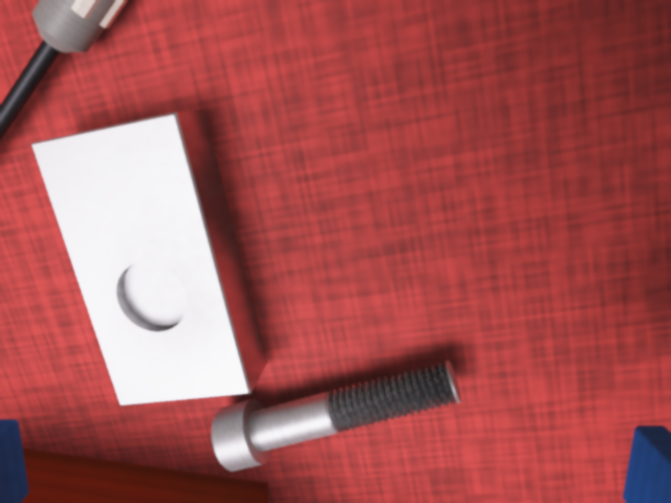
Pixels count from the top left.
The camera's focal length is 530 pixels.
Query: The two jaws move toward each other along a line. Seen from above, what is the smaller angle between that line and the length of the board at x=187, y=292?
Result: about 78°
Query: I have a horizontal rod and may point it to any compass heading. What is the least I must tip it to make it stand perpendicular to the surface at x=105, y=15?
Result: about 23°
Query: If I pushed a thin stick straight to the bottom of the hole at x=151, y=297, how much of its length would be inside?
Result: about 0.3 cm
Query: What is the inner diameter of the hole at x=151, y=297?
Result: about 1.7 cm
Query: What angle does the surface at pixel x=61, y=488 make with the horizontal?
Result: about 90°
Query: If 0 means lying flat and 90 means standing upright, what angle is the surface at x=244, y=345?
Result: about 90°
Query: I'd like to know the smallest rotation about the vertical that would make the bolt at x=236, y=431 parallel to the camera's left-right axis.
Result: about 21°
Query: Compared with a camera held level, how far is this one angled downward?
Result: about 71°
